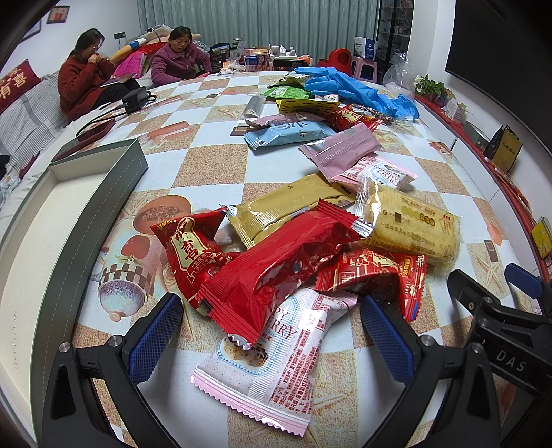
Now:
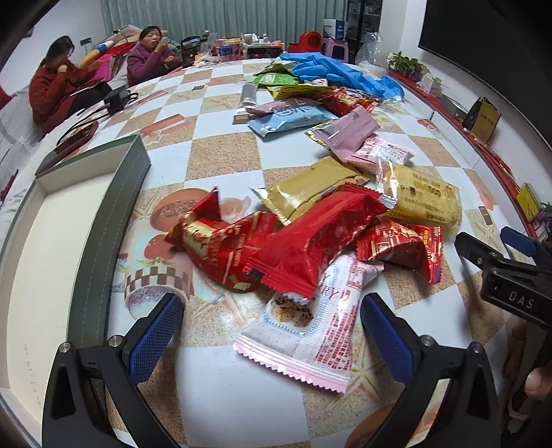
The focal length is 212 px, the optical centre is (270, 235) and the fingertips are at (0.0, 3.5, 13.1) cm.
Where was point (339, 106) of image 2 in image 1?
[342, 123]
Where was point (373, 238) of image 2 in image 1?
[338, 267]
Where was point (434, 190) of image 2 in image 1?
[427, 218]
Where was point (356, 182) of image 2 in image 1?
[338, 202]
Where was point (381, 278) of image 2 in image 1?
[348, 314]
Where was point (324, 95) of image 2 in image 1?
[329, 111]
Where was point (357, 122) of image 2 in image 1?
[353, 139]
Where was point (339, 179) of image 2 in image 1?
[318, 199]
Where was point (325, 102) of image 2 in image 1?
[328, 118]
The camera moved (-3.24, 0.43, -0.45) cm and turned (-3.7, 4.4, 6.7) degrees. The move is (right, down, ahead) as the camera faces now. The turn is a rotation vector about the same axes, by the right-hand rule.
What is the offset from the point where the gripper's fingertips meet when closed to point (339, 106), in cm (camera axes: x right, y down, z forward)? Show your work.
In image 1: (342, 123)
Lens distortion: too large to triangulate
Depth ≈ 21.0 cm
Right of the camera ≈ 8.2 cm
Down from the camera ≈ -15.4 cm
Offset = (right, down, depth) - fingertips = (8.2, -15.4, 21.0) - (0.0, 3.5, 13.1) = (8.2, -18.9, 7.9) cm
Between the fingers? no
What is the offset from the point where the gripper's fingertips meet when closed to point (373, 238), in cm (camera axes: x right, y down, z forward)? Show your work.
In image 1: (338, 267)
Lens distortion: too large to triangulate
Depth ≈ 11.2 cm
Right of the camera ≈ 5.9 cm
Down from the camera ≈ 0.2 cm
Offset = (right, down, depth) - fingertips = (5.9, 0.2, 11.2) - (0.0, 3.5, 13.1) = (5.9, -3.3, -1.9) cm
Between the fingers? no
